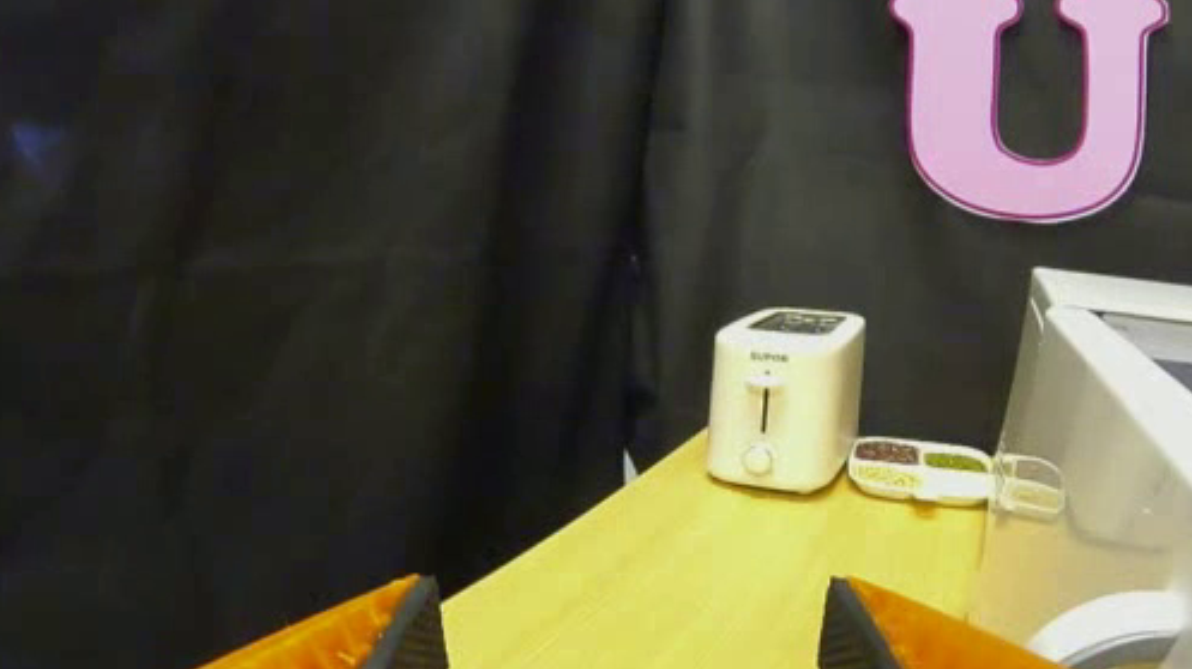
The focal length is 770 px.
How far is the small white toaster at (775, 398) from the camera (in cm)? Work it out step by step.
Actual size ≈ 13.4 cm
Edge pixels: (710, 392), (856, 406)
Apparent size = √((856 - 710)² + (406 - 392)²) = 147 px
Depth = focal length · actual size / apparent size = 770 · 13.4 / 147 = 70.2 cm
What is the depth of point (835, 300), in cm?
86.1
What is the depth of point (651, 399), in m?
0.960
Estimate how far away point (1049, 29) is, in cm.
70.4
